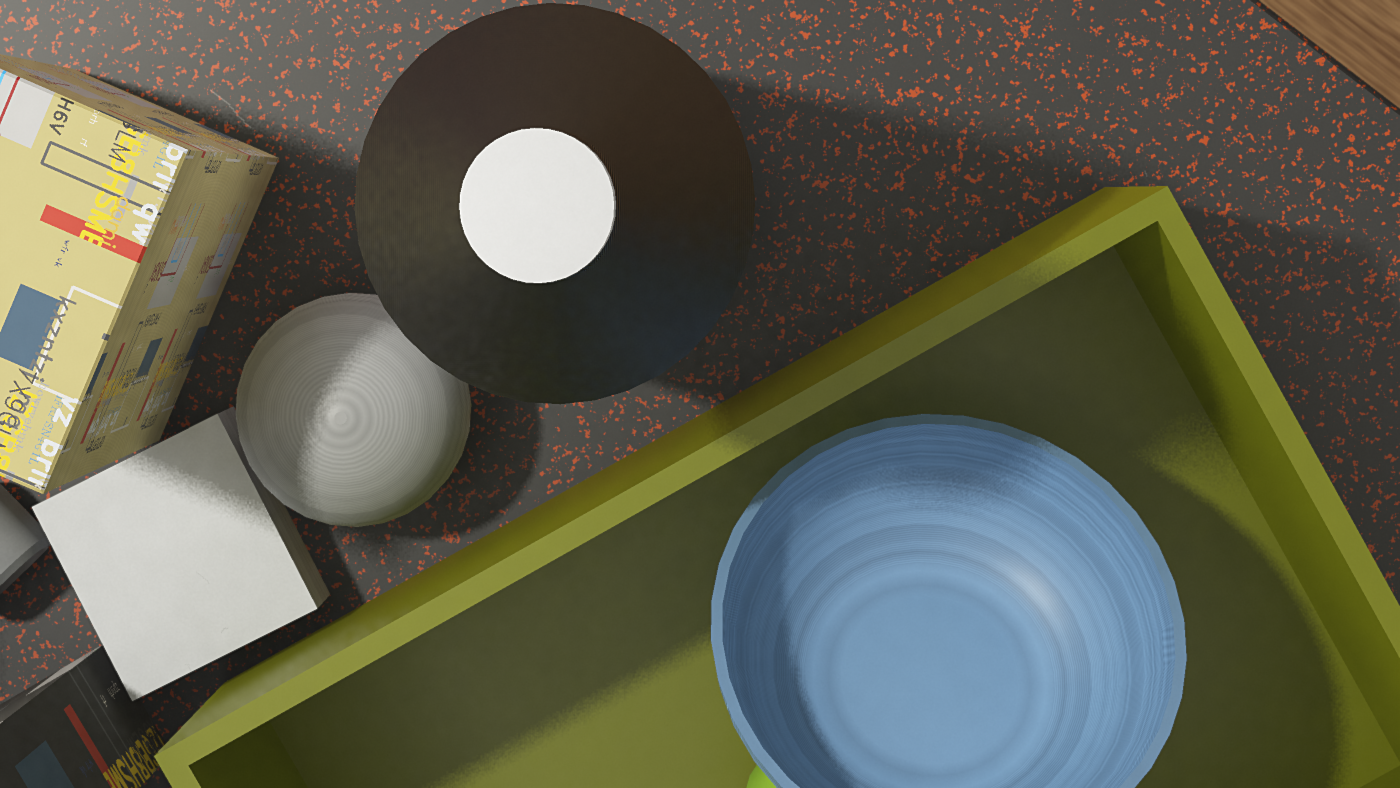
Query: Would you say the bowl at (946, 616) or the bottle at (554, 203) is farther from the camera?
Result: The bowl
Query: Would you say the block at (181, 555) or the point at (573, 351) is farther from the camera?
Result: The block at (181, 555)
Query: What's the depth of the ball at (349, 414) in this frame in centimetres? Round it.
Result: 84 cm
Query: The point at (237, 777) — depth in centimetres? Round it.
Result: 84 cm
